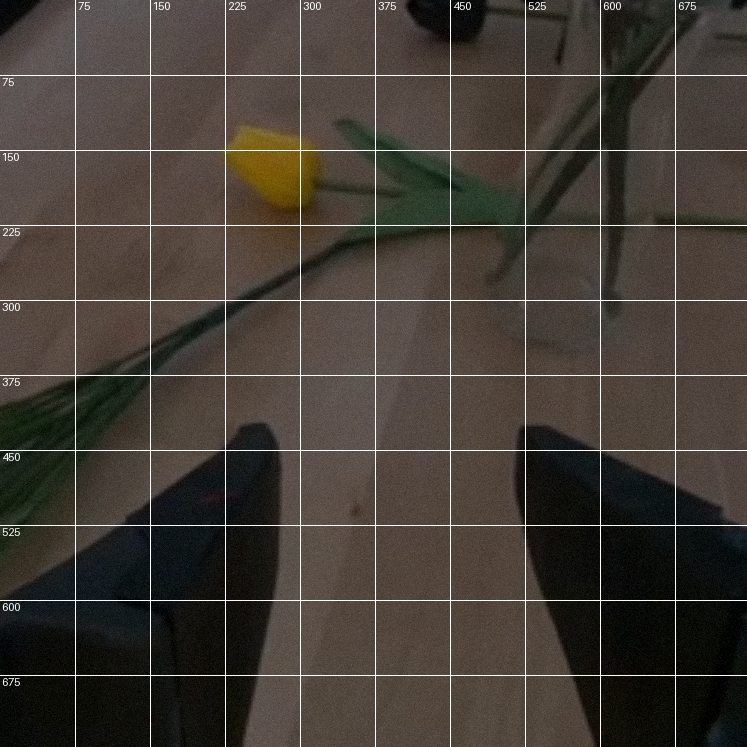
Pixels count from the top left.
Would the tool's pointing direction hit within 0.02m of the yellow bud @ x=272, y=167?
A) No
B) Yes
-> A
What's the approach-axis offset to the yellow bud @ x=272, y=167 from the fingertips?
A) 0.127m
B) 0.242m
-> B
